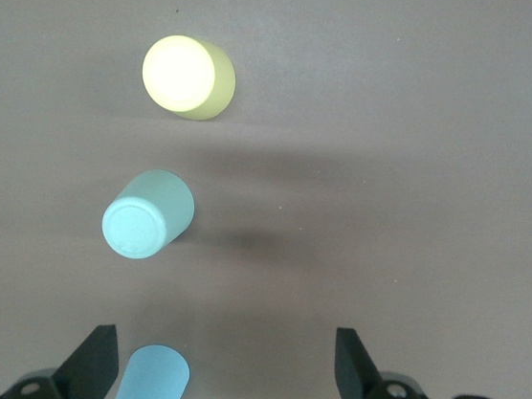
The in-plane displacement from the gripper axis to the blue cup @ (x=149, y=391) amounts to 9.6 cm to the left and 16.1 cm down.
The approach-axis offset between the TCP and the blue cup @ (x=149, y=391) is 20.0 cm.
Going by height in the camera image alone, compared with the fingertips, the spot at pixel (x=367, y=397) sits lower.
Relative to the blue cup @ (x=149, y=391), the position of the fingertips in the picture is higher.
